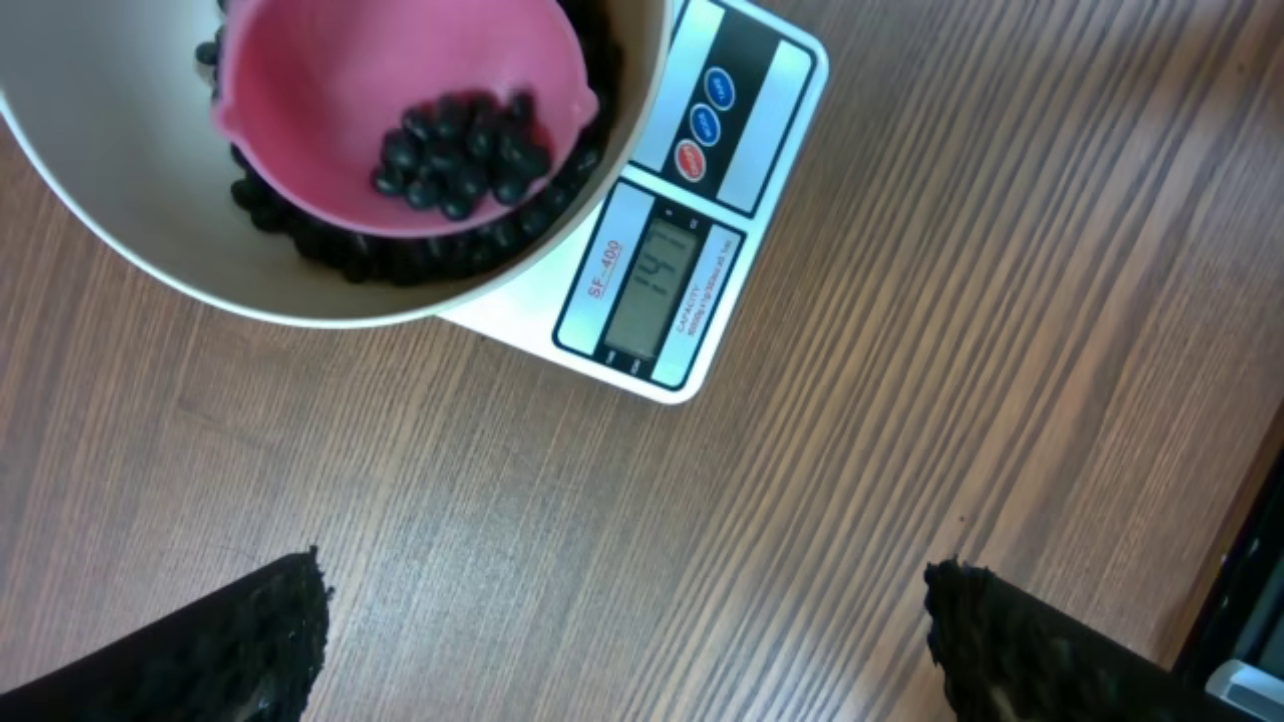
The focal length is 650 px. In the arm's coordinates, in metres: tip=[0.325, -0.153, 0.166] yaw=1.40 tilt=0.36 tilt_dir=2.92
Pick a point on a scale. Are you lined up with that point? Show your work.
Scale: at (616, 309)
Spot straight below the gripper: (633, 404)
Error right in the picture ≈ -0.007 m
Error up in the picture ≈ 0.040 m
Picture right, in the arm's axes = (cos(yaw), sin(yaw)) = (cos(1.40), sin(1.40)) = (0.170, 0.985)
Picture up, in the arm's axes = (-sin(yaw), cos(yaw)) = (-0.985, 0.170)
Move = error right × picture right + error up × picture up = -0.007 × (0.170, 0.985) + 0.040 × (-0.985, 0.170) = (-0.041, 0.000) m
Target = tip + move = (0.325, -0.153) + (-0.041, 0.000) = (0.284, -0.153) m
Length of the move = √((-0.041)² + 0.000²) = 0.041 m
Lined up (within 0.02 m)? 0.041 ≥ 0.02, so no
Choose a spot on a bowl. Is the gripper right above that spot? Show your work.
Bowl: at (105, 93)
Spot straight below the gripper: (633, 404)
Error right in the picture ≈ -0.149 m
Error up in the picture ≈ 0.100 m
Picture right, in the arm's axes = (cos(yaw), sin(yaw)) = (cos(1.40), sin(1.40)) = (0.170, 0.985)
Picture up, in the arm's axes = (-sin(yaw), cos(yaw)) = (-0.985, 0.170)
Move = error right × picture right + error up × picture up = -0.149 × (0.170, 0.985) + 0.100 × (-0.985, 0.170) = (-0.124, -0.130) m
Target = tip + move = (0.325, -0.153) + (-0.124, -0.130) = (0.201, -0.283) m
Length of the move = √((-0.124)² + (-0.130)²) = 0.180 m
Lined up (within 0.02 m)? 0.180 ≥ 0.02, so no
